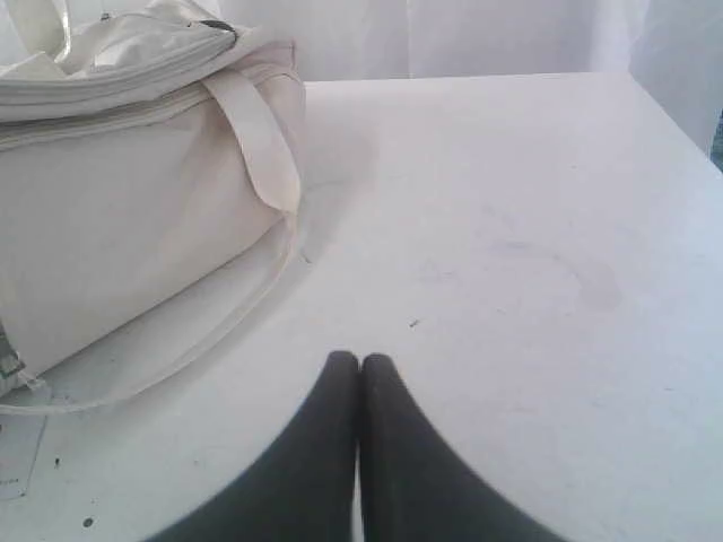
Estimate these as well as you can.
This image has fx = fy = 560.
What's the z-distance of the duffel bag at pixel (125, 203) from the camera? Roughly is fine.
That's 34 centimetres.
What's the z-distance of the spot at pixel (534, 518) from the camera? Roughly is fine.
That's 25 centimetres.
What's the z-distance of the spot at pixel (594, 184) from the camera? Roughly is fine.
That's 48 centimetres.
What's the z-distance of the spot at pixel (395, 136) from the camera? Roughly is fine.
That's 58 centimetres.
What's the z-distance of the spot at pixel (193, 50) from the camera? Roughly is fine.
That's 39 centimetres.
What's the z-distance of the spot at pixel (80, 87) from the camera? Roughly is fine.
That's 32 centimetres.
